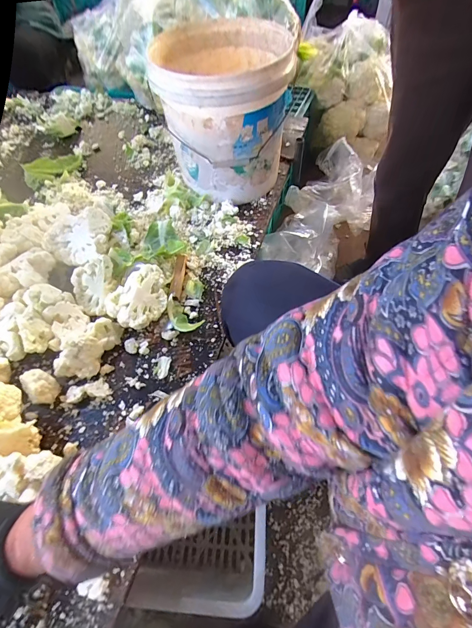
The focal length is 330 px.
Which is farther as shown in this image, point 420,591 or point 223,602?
point 223,602

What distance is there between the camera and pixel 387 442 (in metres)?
0.178

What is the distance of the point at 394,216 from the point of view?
34.35 inches

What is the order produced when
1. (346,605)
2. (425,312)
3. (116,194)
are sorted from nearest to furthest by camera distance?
(425,312) → (346,605) → (116,194)

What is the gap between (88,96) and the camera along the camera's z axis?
1.003 m

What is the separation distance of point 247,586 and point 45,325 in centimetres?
48.7

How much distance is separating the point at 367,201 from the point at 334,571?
3.316 feet

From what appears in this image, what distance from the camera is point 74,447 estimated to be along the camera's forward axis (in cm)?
46.8

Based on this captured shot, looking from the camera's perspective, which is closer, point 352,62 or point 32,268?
point 32,268

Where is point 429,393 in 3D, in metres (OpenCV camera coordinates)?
(0.093, 0.038, 0.158)

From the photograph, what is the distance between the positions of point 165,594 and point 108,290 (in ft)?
1.527

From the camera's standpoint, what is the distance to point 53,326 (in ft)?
1.761

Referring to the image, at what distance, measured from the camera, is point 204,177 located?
0.678 meters

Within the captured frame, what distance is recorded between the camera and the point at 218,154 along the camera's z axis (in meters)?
0.623

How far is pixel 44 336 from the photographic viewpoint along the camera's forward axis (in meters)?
0.528

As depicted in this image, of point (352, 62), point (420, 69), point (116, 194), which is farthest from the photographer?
point (352, 62)

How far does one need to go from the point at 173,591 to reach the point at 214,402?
1.245 ft

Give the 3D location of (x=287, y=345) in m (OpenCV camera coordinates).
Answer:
(0.034, 0.021, 0.215)

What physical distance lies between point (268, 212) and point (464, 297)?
2.001 ft

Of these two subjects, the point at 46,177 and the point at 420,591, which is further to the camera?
the point at 46,177

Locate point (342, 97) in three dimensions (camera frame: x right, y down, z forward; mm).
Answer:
(416, -847, 1286)

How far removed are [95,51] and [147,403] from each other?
1.244 metres

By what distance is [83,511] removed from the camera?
9.96 inches
